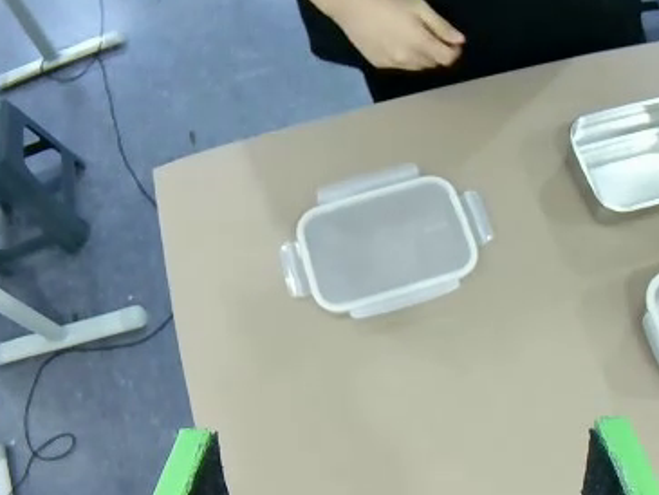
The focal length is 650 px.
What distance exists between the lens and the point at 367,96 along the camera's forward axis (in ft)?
6.14

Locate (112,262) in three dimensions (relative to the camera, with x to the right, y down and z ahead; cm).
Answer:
(-61.5, 4.1, 178.9)

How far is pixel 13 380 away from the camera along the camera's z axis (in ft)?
5.56

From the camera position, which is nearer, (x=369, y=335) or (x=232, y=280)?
(x=369, y=335)

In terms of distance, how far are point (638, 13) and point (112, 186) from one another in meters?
1.52

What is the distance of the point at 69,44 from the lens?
7.024ft

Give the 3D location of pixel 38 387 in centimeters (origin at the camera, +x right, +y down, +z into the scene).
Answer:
(-81.5, 38.0, 167.6)

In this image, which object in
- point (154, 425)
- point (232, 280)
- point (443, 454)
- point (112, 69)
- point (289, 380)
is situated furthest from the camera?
point (112, 69)

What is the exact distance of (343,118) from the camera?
0.81m

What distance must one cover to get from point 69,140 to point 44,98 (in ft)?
0.77

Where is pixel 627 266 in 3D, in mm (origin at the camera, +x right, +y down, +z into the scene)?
(334, 21, 684)

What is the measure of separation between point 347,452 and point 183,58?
168.6 centimetres

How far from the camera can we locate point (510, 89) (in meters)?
0.79

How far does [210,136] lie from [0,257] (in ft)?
2.34

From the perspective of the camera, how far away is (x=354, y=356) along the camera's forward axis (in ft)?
2.25

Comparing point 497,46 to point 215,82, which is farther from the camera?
point 215,82

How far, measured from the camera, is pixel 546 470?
61.1 centimetres

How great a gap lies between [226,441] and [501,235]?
376 mm

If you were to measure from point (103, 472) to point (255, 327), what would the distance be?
1.10 metres

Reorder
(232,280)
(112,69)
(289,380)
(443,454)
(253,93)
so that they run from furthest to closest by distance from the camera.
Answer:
(112,69)
(253,93)
(232,280)
(289,380)
(443,454)

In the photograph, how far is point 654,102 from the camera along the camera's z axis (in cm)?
70.0

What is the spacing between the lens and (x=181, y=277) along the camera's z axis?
748mm
